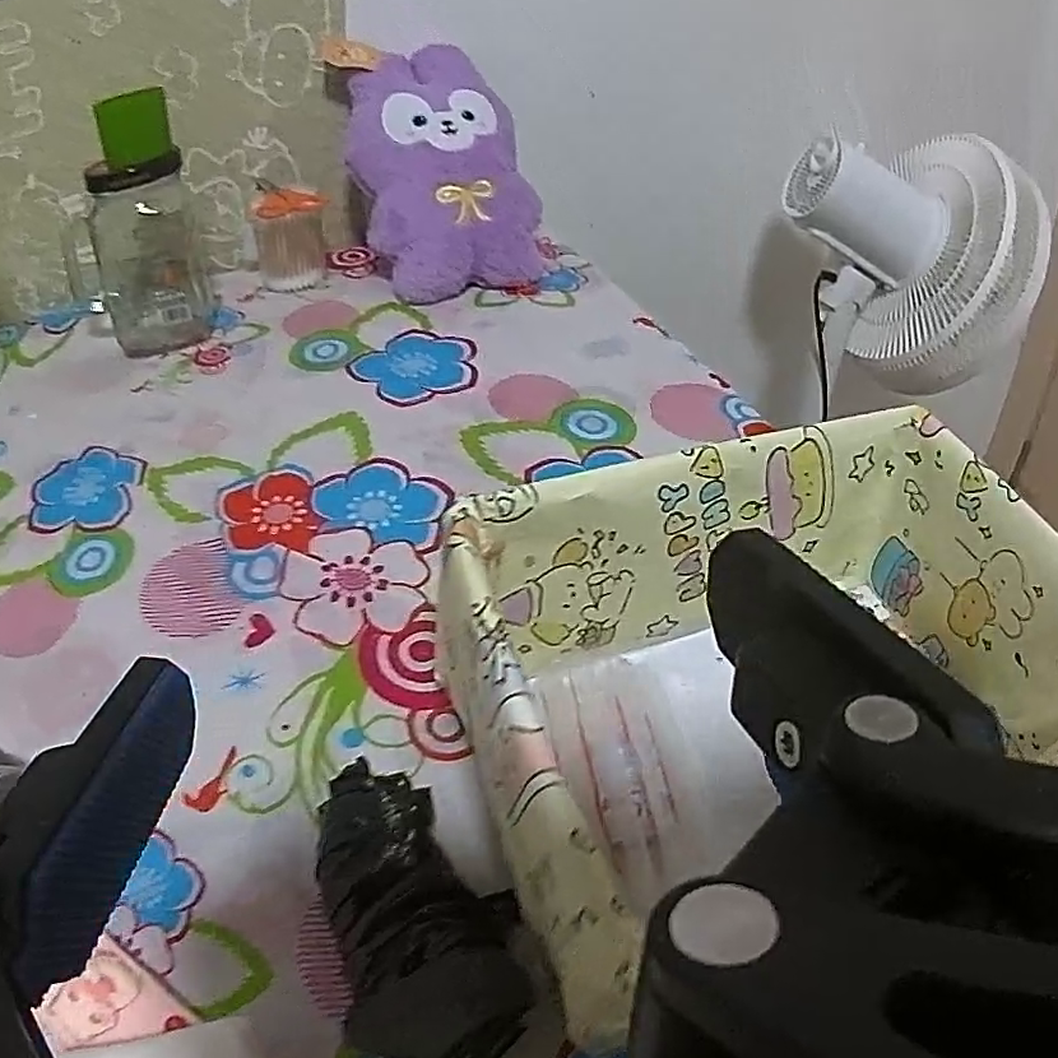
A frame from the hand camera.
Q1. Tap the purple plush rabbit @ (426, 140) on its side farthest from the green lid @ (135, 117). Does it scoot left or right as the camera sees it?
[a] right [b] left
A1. [b] left

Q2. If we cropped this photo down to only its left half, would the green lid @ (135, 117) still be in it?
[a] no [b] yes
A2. [b] yes

